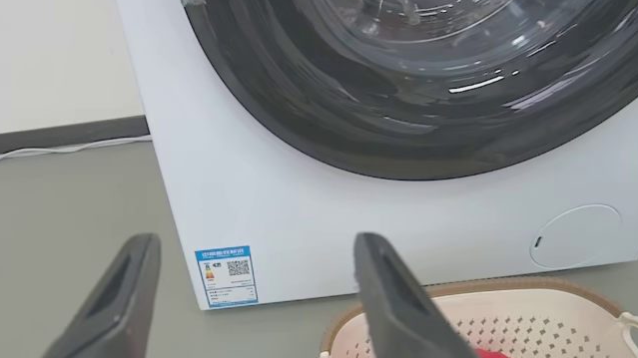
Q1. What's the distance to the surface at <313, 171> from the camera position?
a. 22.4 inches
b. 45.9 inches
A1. a

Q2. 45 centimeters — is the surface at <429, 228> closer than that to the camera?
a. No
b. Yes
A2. a

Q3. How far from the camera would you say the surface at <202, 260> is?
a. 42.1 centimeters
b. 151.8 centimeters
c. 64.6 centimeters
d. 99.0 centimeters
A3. c

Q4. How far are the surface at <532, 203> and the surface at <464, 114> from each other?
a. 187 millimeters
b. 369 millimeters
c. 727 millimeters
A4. a

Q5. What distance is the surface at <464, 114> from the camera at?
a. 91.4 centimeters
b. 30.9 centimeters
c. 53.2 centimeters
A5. c

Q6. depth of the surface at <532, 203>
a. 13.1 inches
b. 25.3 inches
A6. b

